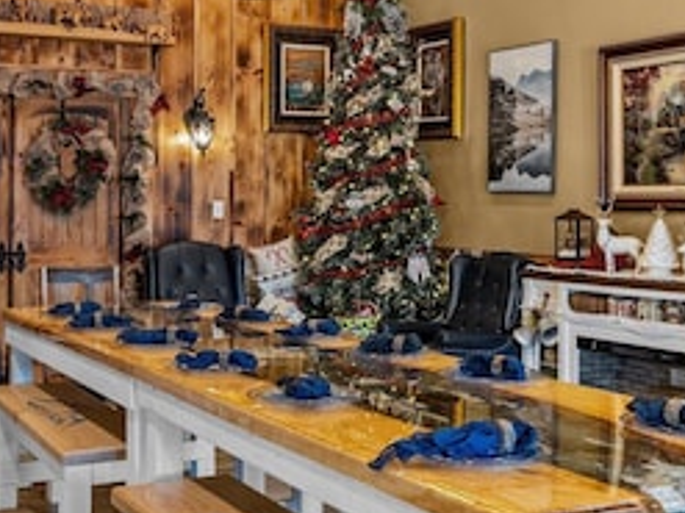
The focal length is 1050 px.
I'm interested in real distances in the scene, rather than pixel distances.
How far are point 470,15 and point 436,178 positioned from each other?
1.25 meters

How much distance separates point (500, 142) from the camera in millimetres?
7301

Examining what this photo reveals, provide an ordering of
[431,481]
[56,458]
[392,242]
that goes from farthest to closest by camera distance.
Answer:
[392,242] → [56,458] → [431,481]

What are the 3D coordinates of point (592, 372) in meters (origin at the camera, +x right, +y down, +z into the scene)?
(1.39, 0.65, 6.12)

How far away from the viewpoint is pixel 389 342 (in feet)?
10.5

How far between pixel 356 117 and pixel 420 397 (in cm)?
502

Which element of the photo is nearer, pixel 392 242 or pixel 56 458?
pixel 56 458

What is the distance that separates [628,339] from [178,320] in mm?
2678

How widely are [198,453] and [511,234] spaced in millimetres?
3676

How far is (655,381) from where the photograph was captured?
5.71 m

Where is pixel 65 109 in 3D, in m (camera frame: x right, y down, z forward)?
(-1.99, -1.05, 7.36)

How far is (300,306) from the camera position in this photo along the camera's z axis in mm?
7786

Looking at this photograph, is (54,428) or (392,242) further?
(392,242)

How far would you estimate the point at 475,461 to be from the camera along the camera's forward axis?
1.96m

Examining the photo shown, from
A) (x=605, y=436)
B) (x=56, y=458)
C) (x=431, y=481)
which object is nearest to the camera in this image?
(x=431, y=481)

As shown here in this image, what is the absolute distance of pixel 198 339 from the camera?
11.6 ft

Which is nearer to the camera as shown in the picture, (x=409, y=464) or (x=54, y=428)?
(x=409, y=464)

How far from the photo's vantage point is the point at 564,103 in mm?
6799

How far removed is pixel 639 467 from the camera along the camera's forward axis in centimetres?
198

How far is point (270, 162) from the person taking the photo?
8.16m

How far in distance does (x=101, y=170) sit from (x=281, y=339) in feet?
13.9

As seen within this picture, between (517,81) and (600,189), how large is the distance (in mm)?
1035

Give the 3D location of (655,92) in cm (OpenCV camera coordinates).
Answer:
(177, -94, 611)
